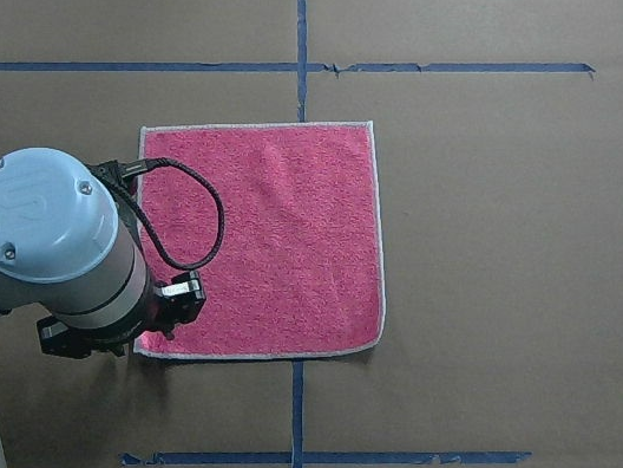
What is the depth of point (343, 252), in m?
0.823
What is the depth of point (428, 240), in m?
0.829
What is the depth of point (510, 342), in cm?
79.4
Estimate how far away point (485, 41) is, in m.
0.908
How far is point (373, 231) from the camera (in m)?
0.831
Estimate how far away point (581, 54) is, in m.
0.906
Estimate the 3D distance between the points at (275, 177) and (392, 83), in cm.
16.8
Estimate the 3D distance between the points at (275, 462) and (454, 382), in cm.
18.3
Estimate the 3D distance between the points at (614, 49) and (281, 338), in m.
0.479
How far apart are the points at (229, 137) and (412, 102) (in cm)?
20.0
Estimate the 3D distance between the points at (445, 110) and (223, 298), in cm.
30.6
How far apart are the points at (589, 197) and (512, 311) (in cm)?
14.7
